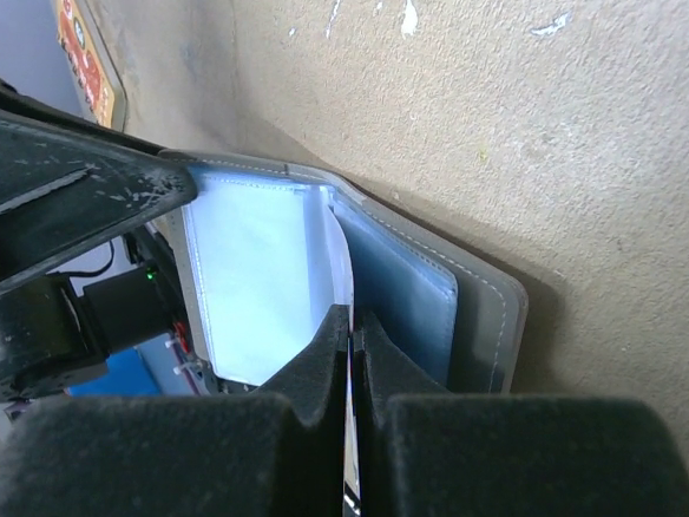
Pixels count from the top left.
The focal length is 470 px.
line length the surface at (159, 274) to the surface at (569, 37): 37.5 cm
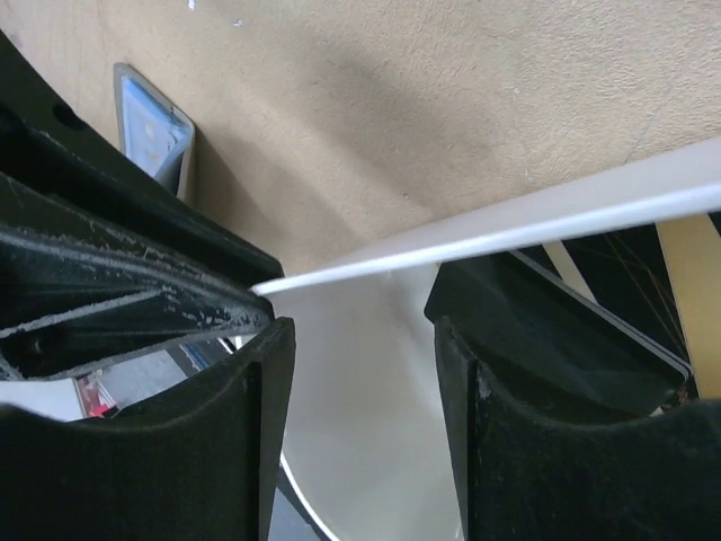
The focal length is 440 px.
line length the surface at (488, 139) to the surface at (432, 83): 2.9 cm
